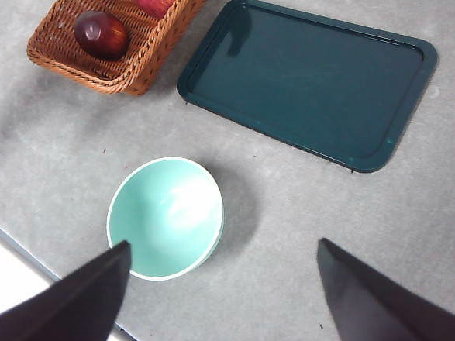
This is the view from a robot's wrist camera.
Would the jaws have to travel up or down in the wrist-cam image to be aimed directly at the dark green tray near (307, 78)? Up
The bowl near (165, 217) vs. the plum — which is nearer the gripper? The bowl
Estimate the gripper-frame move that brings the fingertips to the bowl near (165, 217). Left: 2.6 inches / down: 4.8 inches / forward: 9.5 inches
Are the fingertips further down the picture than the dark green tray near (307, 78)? Yes
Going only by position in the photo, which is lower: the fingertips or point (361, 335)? Point (361, 335)
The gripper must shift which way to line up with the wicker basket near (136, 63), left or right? Left
